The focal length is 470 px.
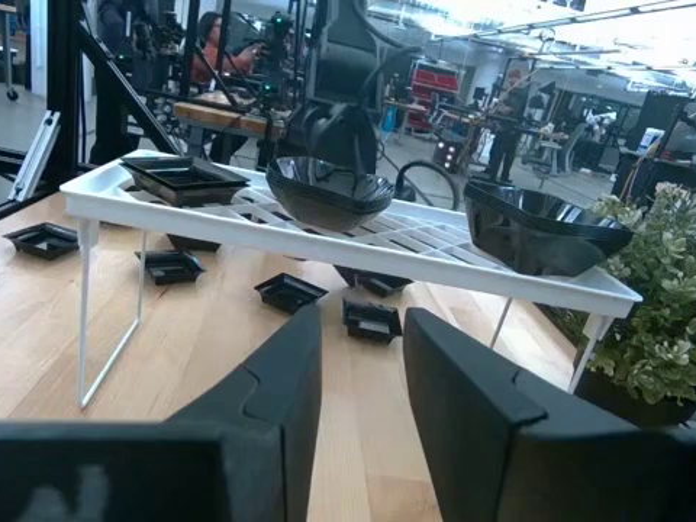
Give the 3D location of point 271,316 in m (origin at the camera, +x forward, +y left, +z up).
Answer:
(0.472, 0.078, -0.056)

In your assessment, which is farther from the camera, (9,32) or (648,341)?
(9,32)

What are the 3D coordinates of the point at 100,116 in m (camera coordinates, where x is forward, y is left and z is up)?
(0.684, 0.372, 0.217)

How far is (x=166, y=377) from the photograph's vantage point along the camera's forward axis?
349mm

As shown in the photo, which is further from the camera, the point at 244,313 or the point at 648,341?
the point at 244,313

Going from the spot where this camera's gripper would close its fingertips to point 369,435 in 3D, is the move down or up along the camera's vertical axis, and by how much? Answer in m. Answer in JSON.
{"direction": "down", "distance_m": 0.110}

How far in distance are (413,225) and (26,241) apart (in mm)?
407

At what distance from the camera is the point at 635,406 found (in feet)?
1.229

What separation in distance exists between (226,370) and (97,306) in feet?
0.464

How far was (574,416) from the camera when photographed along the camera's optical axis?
61mm

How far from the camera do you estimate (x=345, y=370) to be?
41.9 cm

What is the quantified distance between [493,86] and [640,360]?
4164mm

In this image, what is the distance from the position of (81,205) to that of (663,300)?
388 millimetres

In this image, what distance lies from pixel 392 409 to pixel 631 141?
4.036 meters

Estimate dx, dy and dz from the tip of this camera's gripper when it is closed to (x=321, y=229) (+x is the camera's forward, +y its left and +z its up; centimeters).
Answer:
(19.3, 2.1, 3.9)

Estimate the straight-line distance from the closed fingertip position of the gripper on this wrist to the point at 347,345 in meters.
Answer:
0.352

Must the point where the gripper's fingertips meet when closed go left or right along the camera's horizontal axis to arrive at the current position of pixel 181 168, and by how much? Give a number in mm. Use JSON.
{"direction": "left", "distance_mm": 112}

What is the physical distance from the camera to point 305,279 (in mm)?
574

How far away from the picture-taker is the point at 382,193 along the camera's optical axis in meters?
0.316

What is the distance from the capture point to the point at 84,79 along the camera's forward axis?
651mm

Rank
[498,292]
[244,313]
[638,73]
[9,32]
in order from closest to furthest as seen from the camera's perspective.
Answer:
[498,292], [244,313], [9,32], [638,73]

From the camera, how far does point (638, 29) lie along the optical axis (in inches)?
157.10

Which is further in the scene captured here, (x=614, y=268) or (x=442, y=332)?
(x=614, y=268)

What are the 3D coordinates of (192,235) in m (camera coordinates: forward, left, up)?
(0.257, 0.087, 0.014)

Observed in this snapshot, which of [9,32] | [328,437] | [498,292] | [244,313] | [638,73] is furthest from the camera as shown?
[638,73]

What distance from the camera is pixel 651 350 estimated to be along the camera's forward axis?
35.6 cm

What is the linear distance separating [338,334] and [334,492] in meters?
0.193
